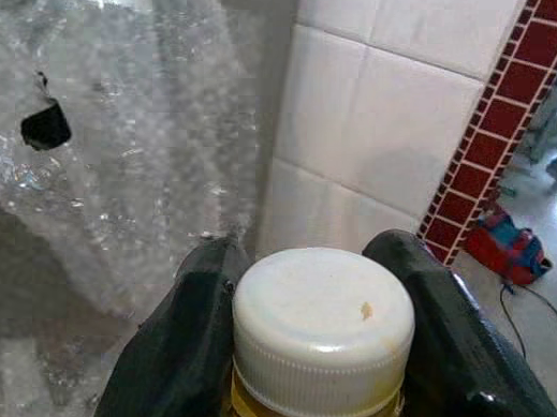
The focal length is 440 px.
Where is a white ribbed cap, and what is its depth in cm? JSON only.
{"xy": [323, 317], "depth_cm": 6.4}
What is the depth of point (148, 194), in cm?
26.8
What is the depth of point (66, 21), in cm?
21.3
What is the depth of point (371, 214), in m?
0.77
